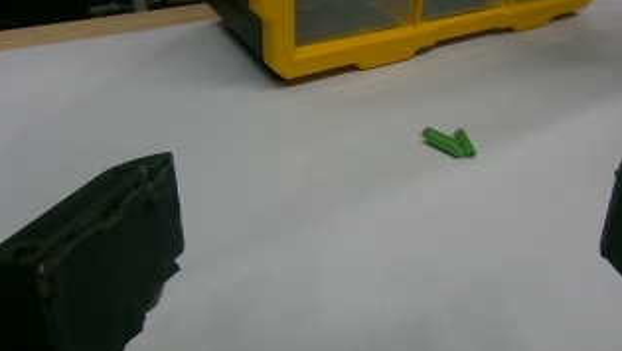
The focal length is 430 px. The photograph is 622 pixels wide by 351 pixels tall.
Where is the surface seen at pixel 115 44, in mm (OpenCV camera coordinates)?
(-159, -108, 362)

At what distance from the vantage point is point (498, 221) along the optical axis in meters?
0.222

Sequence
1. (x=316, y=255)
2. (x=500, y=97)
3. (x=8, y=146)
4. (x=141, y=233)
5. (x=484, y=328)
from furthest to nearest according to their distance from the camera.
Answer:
1. (x=500, y=97)
2. (x=8, y=146)
3. (x=316, y=255)
4. (x=484, y=328)
5. (x=141, y=233)

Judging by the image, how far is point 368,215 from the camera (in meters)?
0.224

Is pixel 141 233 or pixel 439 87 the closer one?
pixel 141 233

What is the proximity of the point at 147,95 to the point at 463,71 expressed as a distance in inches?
9.63

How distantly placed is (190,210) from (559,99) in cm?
28.2

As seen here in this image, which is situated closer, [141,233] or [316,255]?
[141,233]

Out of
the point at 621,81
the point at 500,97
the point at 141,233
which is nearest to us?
the point at 141,233

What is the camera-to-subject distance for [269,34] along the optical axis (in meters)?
0.287

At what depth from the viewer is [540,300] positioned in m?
0.188

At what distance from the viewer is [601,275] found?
19.8 centimetres

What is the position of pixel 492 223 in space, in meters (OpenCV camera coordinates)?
(0.096, 0.026, 0.221)

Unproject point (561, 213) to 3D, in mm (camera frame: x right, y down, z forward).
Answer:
(139, 22, 227)

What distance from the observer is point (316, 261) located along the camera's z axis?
0.666 feet

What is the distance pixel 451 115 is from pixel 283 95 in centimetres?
12.1

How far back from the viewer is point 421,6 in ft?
1.121

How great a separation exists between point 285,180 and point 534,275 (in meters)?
0.136

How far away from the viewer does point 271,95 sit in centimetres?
30.8

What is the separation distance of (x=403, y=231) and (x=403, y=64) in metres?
0.185

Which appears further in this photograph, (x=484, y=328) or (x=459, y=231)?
(x=459, y=231)

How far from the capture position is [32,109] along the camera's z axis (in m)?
0.288

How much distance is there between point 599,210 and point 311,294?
0.559 feet
